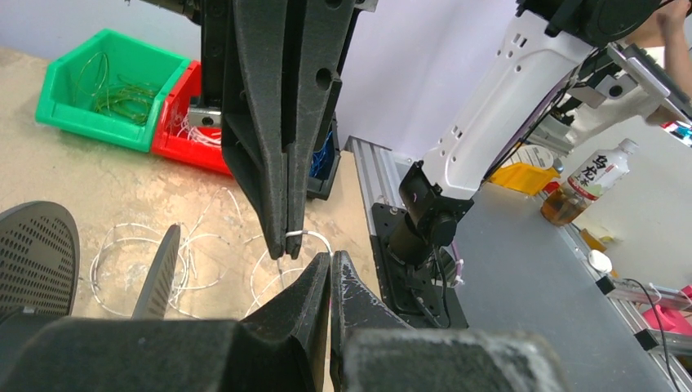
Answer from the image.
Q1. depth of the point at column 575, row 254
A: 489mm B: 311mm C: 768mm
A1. C

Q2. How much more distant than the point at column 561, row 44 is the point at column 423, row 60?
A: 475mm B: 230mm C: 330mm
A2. C

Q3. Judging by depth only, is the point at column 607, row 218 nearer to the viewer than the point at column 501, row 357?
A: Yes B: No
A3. B

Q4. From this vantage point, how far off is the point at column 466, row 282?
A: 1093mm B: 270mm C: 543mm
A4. C

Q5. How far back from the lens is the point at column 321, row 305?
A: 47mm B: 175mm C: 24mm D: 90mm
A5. D

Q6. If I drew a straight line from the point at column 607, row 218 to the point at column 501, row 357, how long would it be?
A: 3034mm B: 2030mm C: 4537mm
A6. A

